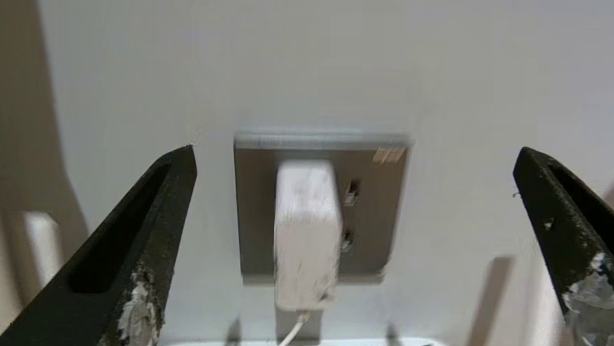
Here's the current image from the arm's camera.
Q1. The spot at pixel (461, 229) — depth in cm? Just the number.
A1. 28.1

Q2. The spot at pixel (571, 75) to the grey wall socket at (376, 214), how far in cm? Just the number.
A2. 13.0

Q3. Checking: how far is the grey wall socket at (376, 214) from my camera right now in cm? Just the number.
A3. 25.7

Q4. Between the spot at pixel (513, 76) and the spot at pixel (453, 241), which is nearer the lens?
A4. spot at pixel (513, 76)

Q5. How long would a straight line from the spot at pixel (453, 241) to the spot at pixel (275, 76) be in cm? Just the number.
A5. 15.3

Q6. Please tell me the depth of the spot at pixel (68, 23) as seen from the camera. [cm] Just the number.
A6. 21.9

